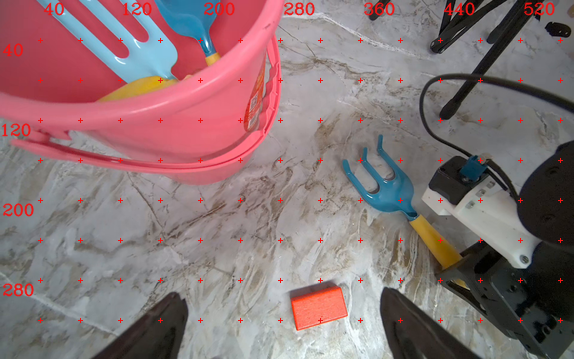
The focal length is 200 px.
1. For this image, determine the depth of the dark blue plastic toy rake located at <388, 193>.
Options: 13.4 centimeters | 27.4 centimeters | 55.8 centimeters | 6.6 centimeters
27.4 centimeters
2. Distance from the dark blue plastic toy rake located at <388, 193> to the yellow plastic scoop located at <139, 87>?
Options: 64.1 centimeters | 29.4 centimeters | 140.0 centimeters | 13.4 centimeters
29.4 centimeters
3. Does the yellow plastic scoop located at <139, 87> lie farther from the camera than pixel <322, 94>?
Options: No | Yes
No
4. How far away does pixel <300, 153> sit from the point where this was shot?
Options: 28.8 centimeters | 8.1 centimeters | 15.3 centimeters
28.8 centimeters
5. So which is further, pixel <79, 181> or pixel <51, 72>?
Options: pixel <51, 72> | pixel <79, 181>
pixel <79, 181>
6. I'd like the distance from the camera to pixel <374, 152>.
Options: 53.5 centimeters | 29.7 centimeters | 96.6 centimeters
29.7 centimeters
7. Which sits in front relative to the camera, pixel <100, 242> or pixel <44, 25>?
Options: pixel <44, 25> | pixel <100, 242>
pixel <44, 25>
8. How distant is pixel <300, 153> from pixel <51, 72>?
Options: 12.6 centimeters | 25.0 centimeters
25.0 centimeters
